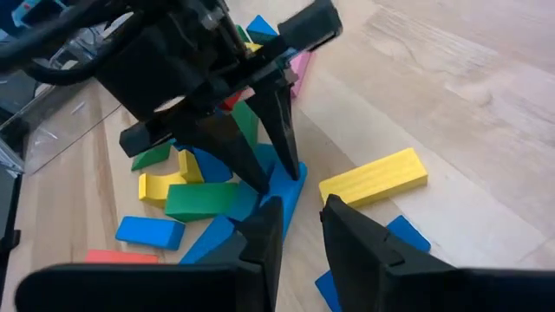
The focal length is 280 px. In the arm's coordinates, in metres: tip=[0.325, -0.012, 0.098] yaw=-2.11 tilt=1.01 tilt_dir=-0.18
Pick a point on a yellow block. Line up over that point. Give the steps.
Yellow block: at (395, 173)
Going straight down, the gripper lands at: (370, 257)
Offset right in the image ≈ 0.027 m
Offset up in the image ≈ 0.050 m
Image right, in the arm's axes = (cos(yaw), sin(yaw)) = (cos(-2.11), sin(-2.11)) = (-0.513, -0.858)
Image up, in the arm's axes = (-sin(yaw), cos(yaw)) = (0.858, -0.513)
Move = offset right × image right + offset up × image up = 0.027 × (-0.513, -0.858) + 0.050 × (0.858, -0.513) = (0.029, -0.049) m
Goal = tip + move = (0.325, -0.012) + (0.029, -0.049) = (0.354, -0.061) m
Distance to move = √(0.029² + (-0.049)²) = 0.057 m
Lined up before moving (within 0.02 m)? 0.057 ≥ 0.02, so no
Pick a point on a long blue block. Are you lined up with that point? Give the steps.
Long blue block: at (400, 226)
Going straight down, the gripper lands at: (370, 257)
Offset right in the image ≈ 0.023 m
Offset up in the image ≈ 0.014 m
Image right, in the arm's axes = (cos(yaw), sin(yaw)) = (cos(-2.11), sin(-2.11)) = (-0.513, -0.858)
Image up, in the arm's axes = (-sin(yaw), cos(yaw)) = (0.858, -0.513)
Move = offset right × image right + offset up × image up = 0.023 × (-0.513, -0.858) + 0.014 × (0.858, -0.513) = (0.000, -0.027) m
Goal = tip + move = (0.325, -0.012) + (0.000, -0.027) = (0.325, -0.039) m
Distance to move = √(0.000² + (-0.027)²) = 0.027 m
Lined up (within 0.02 m)? 0.027 ≥ 0.02, so no
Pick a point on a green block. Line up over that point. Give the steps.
Green block: at (197, 202)
Going straight down, the gripper lands at: (370, 257)
Offset right in the image ≈ -0.142 m
Offset up in the image ≈ 0.058 m
Image right, in the arm's axes = (cos(yaw), sin(yaw)) = (cos(-2.11), sin(-2.11)) = (-0.513, -0.858)
Image up, in the arm's axes = (-sin(yaw), cos(yaw)) = (0.858, -0.513)
Move = offset right × image right + offset up × image up = -0.142 × (-0.513, -0.858) + 0.058 × (0.858, -0.513) = (0.123, 0.092) m
Goal = tip + move = (0.325, -0.012) + (0.123, 0.092) = (0.448, 0.080) m
Distance to move = √(0.123² + 0.092²) = 0.154 m
Lined up before moving (within 0.02 m)? 0.154 ≥ 0.02, so no
